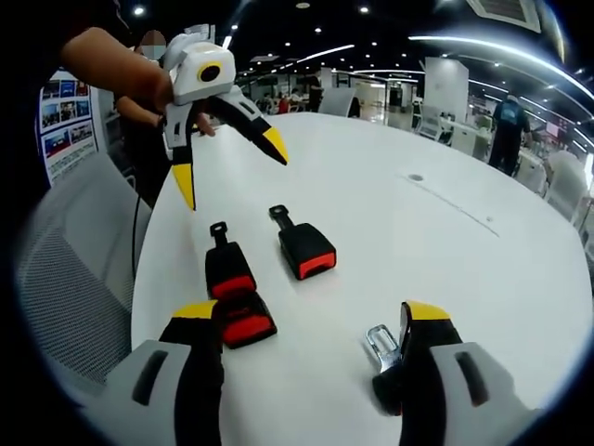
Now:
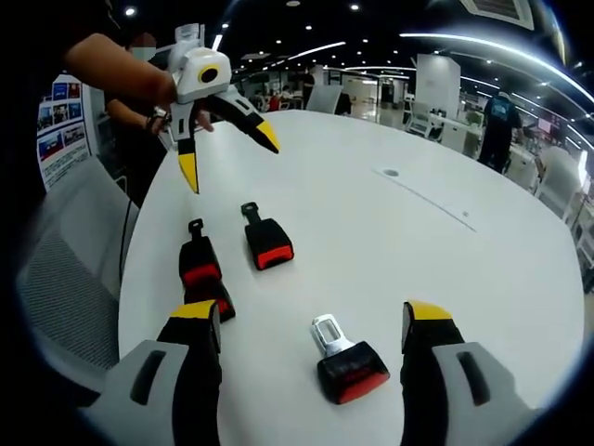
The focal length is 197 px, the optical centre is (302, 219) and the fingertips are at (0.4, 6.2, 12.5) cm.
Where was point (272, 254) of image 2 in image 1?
[314, 262]
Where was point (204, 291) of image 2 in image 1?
[241, 305]
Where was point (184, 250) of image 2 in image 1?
[209, 258]
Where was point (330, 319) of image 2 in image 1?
[383, 330]
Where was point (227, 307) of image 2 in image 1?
[269, 322]
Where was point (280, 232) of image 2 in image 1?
[321, 238]
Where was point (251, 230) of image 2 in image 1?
[286, 236]
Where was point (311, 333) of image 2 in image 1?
[362, 344]
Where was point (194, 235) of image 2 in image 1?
[218, 240]
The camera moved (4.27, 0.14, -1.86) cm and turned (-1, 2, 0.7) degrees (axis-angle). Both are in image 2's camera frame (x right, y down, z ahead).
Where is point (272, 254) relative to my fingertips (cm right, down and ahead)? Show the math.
Same point in image 1: (314, 262)
Lens distortion: small
Corrected for the turn = (314, 262) rotated by (1, -2, -0.7) degrees = (308, 258)
Shift in x = 308 - 272 = 36 px
Pixels from centre = 308 - 302 = 6 px
Depth = (focal length * move right - pixels from centre * move ahead) / shift = (197 * 4.27 - 6 * (-1.86)) / 36 = (841.19 - (-11.16)) / 36 = 852.35 / 36 = 23.7 cm
Right of the camera = (x - centre x) * depth / focal length = (272 - 302) * 23.7 / 197 = -3.6 cm
Down from the camera = (y - centre y) * depth / focal length = (254 - 219) * 23.7 / 197 = 4.2 cm
Offset = (right, down, depth) - fingertips = (-3.6, 4.2, 23.7) - (0.4, 6.2, 12.5) = (-4.0, -2.0, 11.2) cm
Between the fingers? no
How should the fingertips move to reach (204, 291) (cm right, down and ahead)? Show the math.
Same point in image 1: (241, 305)
Lens distortion: too large to triangulate
Depth ~ 17.6 cm
Right of the camera ~ -10.2 cm
Down from the camera ~ 7.4 cm
Offset = (right, down, depth) - fingertips = (-10.2, 7.4, 17.6) - (0.4, 6.2, 12.5) = (-10.6, 1.2, 5.1) cm
Between the fingers? no
